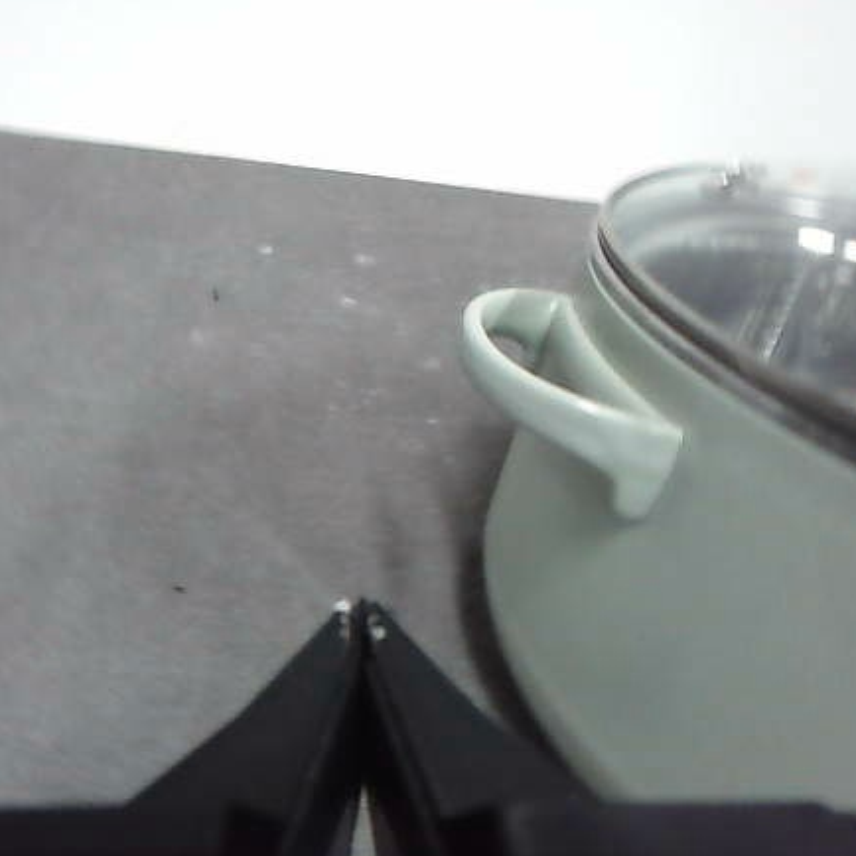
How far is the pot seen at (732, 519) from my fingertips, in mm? 98 millimeters.
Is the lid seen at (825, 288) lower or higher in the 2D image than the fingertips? Higher.
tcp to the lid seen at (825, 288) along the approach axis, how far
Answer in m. 0.212 meters.
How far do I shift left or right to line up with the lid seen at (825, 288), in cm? Right by 16.9 centimeters.
